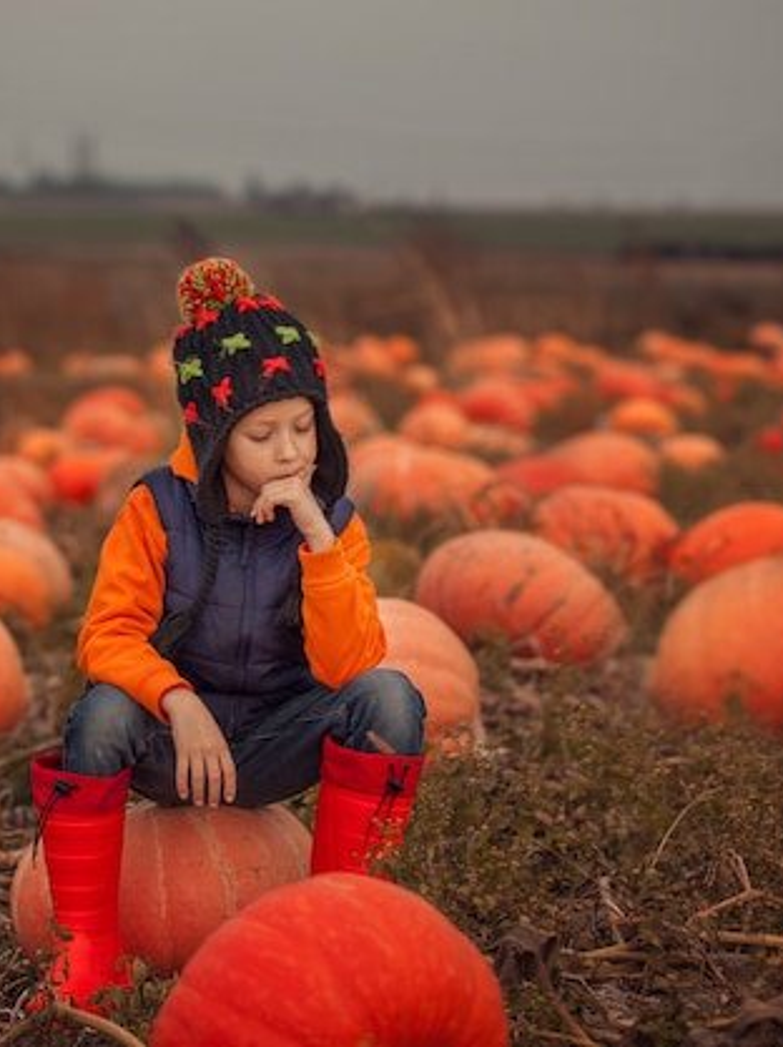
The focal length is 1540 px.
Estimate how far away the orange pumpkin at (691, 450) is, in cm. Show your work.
Endpoints: (660, 453), (723, 449)
True span ≈ 35.4 cm
Apparent span = √((723 - 660)² + (453 - 449)²) = 63 px
Depth = focal length × true span / apparent span = 1540 × 35.4 / 63 = 865.3 cm
